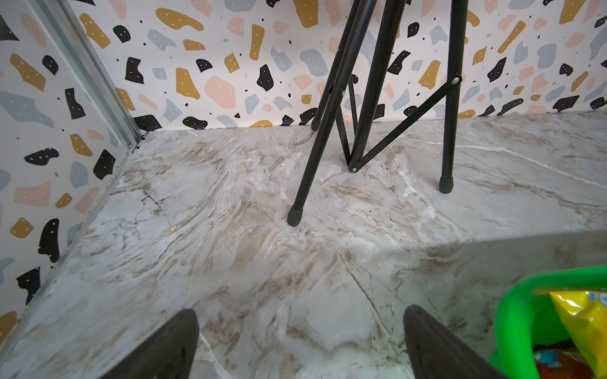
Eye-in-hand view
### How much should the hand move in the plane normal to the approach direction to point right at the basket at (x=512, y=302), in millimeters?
right 136; down 29

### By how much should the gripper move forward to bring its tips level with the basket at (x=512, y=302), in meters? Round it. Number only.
0.03

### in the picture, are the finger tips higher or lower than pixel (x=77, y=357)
higher

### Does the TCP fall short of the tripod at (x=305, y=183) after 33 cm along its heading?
no

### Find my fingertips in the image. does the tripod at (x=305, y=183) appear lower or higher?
higher

